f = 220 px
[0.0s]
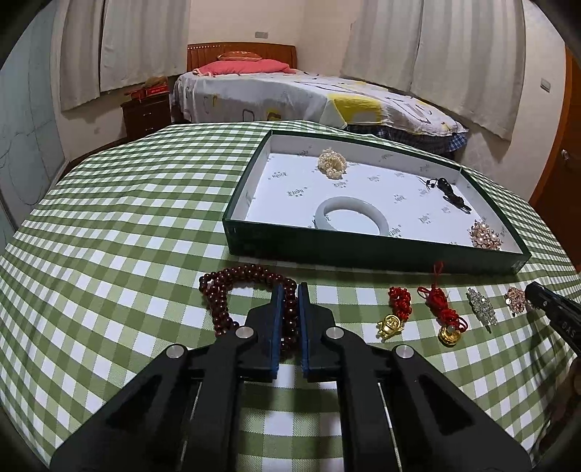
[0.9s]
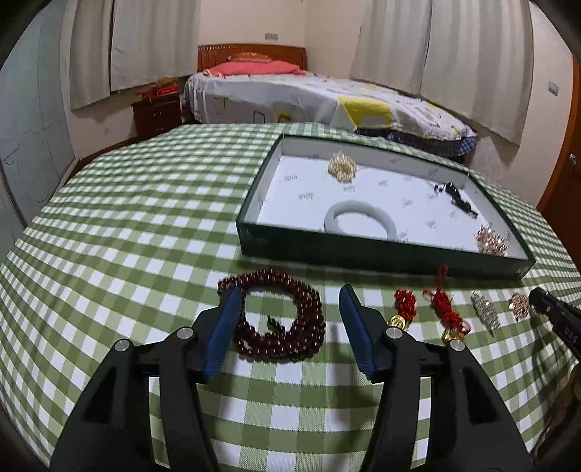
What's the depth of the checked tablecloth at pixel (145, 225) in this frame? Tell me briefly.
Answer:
The depth is 19.3 centimeters.
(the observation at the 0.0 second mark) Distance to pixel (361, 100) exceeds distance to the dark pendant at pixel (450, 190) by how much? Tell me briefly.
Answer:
By about 26.3 centimeters.
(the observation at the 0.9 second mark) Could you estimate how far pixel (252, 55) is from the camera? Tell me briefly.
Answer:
It's roughly 165.3 centimeters from the lens.
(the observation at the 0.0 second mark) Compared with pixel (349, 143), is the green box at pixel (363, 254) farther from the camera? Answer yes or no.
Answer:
No.
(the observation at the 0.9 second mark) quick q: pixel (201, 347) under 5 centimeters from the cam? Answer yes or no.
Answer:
No.
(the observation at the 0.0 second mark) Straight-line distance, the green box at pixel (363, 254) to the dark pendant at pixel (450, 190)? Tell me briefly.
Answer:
It comes to 24.1 centimeters.
